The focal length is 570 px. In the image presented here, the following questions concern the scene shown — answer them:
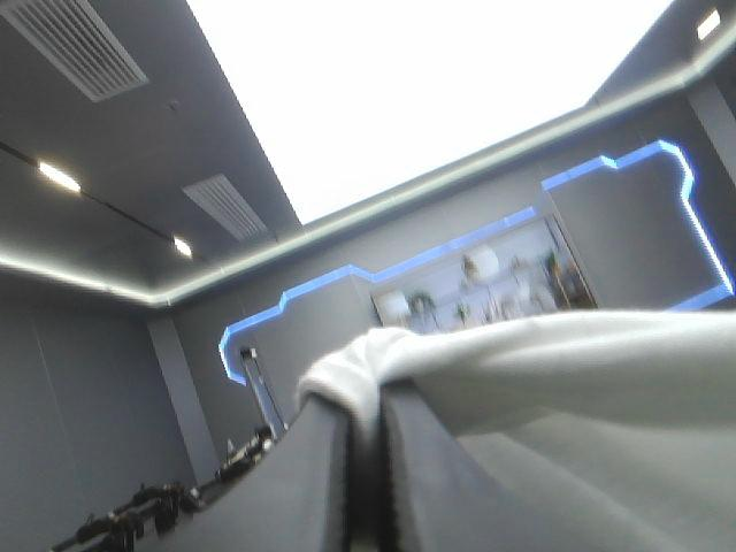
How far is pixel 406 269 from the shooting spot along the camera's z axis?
3460 mm

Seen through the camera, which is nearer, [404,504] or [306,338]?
[404,504]

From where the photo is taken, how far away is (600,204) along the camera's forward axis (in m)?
3.324

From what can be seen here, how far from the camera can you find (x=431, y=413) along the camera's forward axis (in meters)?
0.092

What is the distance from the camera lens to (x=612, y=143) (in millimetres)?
3362

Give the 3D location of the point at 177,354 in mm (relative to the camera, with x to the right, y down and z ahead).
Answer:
(-1202, 695, 3698)

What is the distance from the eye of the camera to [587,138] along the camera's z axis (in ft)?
11.108

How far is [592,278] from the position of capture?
328.4 centimetres

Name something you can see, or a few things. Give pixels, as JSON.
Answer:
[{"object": "bright panel", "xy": [436, 82]}, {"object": "dark ceiling", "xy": [127, 138]}]

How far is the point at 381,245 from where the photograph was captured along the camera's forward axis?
11.503 ft

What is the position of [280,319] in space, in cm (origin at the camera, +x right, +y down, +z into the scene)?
(-53.0, 45.5, 361.0)

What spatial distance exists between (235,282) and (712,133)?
2.977 m

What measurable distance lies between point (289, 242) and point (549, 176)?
1.641 m

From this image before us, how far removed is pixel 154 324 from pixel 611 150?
3.047 meters

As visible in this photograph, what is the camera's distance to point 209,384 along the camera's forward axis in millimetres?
3637

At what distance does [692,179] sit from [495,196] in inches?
43.03

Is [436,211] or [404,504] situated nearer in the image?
[404,504]
